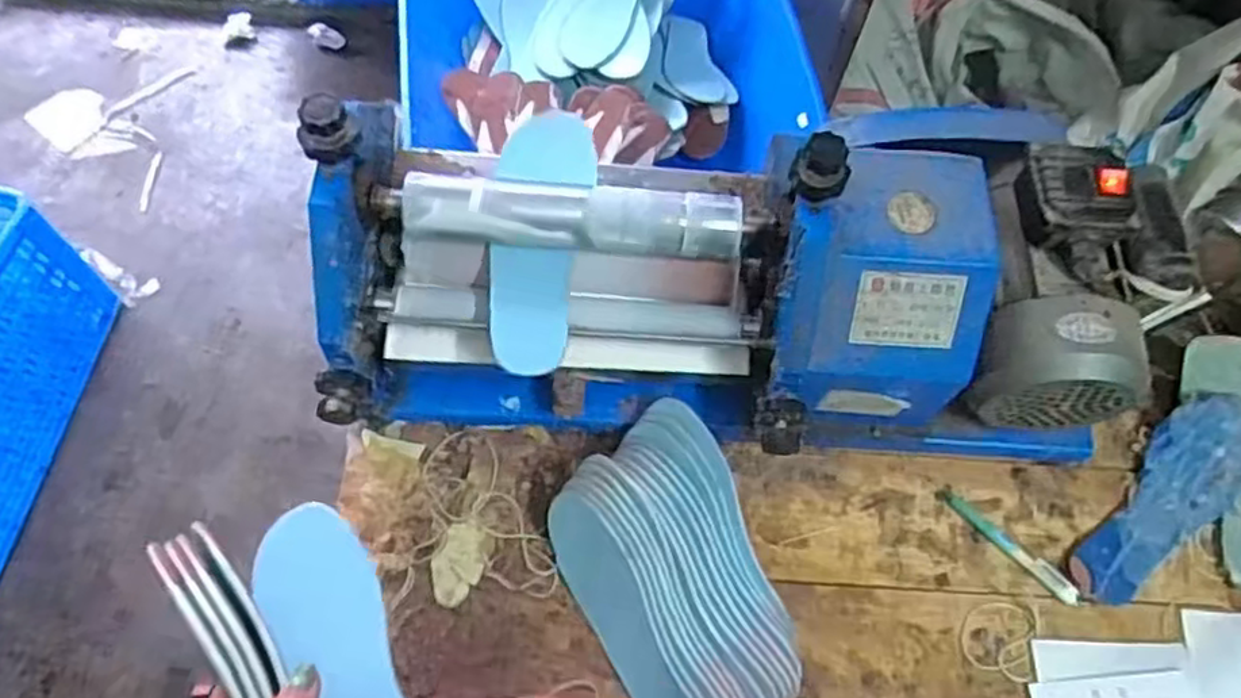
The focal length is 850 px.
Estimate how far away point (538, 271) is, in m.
0.657
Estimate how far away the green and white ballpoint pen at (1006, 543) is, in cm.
75.2
